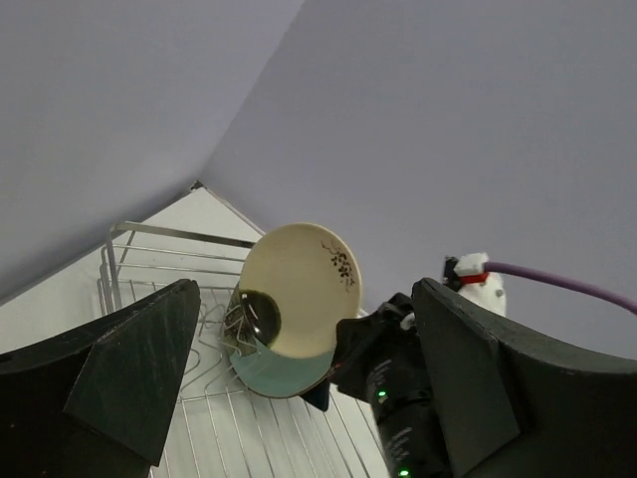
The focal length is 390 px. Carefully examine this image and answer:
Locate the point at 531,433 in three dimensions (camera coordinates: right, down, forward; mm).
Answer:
(39, 35, 71)

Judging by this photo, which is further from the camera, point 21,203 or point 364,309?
point 364,309

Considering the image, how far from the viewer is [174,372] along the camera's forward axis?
0.411 ft

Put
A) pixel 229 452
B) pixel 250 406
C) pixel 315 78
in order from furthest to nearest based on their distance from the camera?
1. pixel 315 78
2. pixel 250 406
3. pixel 229 452

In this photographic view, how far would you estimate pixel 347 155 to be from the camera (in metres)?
0.738

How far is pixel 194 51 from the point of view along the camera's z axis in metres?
0.443

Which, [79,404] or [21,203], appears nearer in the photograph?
[79,404]

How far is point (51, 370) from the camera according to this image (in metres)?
0.068

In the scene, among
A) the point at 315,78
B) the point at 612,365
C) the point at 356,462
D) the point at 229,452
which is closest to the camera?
the point at 612,365

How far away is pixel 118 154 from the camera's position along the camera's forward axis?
0.455m

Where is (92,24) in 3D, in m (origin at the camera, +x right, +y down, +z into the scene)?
(-0.169, -0.162, 0.283)

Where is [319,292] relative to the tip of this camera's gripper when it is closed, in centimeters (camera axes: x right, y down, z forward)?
(0.4, 4.2, 32.6)

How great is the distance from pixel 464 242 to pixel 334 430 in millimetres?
422

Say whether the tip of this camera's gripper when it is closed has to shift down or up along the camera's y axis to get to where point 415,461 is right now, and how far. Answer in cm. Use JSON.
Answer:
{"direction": "down", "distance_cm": 11.1}

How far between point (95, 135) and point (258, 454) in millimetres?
395

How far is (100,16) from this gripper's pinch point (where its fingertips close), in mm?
278

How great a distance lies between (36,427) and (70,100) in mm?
335

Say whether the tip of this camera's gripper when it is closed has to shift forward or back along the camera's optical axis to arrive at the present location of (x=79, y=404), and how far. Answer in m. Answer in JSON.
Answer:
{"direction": "back", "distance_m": 0.074}

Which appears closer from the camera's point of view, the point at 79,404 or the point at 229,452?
the point at 79,404

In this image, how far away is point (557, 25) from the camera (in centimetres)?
56.8

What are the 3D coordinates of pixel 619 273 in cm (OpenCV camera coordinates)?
(55.1, 5.3, 71.1)

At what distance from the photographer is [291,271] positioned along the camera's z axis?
49.6 cm

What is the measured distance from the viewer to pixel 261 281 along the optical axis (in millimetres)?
509

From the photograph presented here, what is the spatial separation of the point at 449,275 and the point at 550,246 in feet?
1.764

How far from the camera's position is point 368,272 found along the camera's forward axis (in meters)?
0.834

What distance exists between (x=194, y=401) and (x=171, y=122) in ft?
1.187

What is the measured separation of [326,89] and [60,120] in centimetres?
46.7
